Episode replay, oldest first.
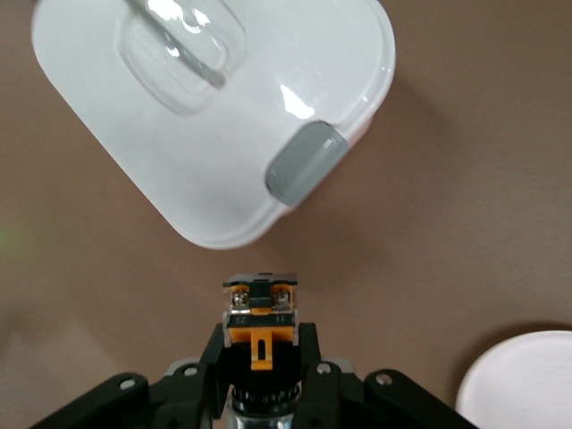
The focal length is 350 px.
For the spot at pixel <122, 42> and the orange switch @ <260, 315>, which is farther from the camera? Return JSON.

{"estimate": "spot at pixel <122, 42>"}

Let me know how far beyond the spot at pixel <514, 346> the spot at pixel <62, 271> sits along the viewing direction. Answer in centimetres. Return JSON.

{"estimate_cm": 20.1}

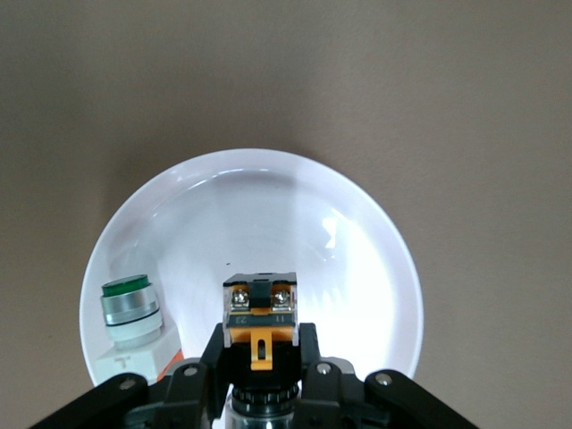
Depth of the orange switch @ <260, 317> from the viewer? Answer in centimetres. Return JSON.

{"estimate_cm": 12.6}

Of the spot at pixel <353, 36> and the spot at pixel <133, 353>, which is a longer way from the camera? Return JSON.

{"estimate": "spot at pixel <353, 36>"}

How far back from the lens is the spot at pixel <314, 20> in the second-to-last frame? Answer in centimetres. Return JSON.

{"estimate_cm": 24.9}

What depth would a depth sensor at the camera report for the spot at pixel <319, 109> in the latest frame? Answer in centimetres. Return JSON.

{"estimate_cm": 19.7}

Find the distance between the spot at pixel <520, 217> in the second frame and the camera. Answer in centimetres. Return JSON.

{"estimate_cm": 20.2}

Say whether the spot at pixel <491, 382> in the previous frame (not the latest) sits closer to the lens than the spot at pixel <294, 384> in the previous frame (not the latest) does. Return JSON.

{"estimate": false}

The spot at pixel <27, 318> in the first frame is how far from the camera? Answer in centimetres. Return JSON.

{"estimate_cm": 55.4}

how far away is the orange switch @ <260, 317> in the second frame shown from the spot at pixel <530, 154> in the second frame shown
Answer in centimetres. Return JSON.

{"estimate_cm": 18.4}

